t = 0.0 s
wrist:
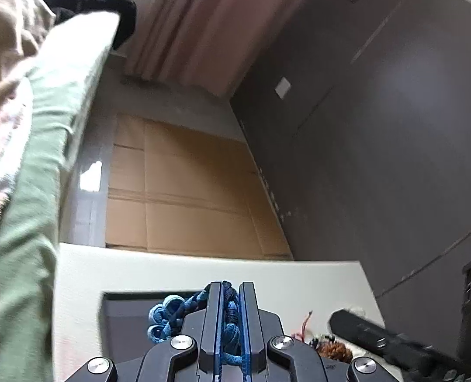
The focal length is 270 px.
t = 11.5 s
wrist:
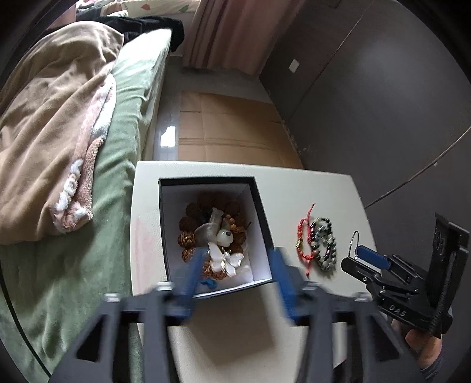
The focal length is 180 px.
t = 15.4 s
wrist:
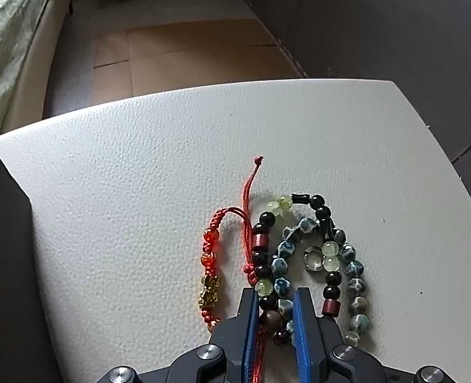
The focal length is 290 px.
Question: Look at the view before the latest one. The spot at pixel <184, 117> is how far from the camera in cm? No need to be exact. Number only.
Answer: 89

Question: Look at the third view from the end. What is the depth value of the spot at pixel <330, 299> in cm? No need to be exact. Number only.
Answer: 33

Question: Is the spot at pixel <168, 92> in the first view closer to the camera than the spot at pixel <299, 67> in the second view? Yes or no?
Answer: No.

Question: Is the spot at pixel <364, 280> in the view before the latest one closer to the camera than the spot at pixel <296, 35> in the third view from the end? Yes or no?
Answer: Yes.

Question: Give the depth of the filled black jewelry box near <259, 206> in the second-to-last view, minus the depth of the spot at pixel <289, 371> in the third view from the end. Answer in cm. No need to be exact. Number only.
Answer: 13

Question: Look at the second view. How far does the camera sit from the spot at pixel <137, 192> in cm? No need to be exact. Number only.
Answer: 21

